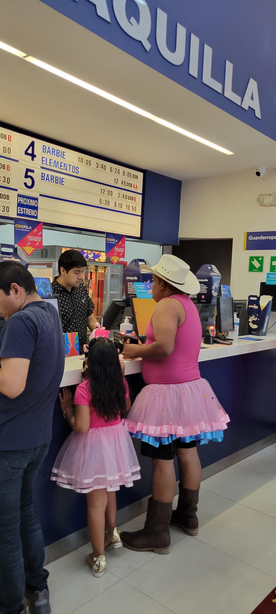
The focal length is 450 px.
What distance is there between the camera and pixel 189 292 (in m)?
2.54

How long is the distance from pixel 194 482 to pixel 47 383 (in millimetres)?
1364

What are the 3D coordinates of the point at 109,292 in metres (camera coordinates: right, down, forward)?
(-0.37, -0.18, 5.85)

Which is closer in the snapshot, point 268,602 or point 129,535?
point 268,602

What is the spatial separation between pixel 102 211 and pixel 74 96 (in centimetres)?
183

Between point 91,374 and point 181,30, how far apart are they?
263 cm

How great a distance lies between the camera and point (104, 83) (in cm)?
330

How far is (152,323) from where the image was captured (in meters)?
2.52

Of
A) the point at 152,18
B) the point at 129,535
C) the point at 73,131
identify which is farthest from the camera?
the point at 73,131

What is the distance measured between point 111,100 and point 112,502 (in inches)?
116

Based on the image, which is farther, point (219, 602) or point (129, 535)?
point (129, 535)

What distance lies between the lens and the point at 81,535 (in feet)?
8.18

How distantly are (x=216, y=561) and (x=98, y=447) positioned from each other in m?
0.98

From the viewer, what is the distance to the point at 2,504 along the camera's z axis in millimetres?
1704

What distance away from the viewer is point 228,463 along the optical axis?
3.78 m

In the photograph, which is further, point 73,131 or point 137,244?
point 137,244

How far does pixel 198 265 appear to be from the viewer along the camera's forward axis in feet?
21.7

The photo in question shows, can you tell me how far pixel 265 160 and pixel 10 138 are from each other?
9.07 ft

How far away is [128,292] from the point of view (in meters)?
3.14

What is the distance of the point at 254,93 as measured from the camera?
13.4 ft

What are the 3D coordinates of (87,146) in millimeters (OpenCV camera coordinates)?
(-558, -1768, 4949)

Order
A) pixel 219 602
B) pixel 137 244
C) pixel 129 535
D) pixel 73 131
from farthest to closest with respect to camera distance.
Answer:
1. pixel 137 244
2. pixel 73 131
3. pixel 129 535
4. pixel 219 602

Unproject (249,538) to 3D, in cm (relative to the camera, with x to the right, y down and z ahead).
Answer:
(68, 140, 273)
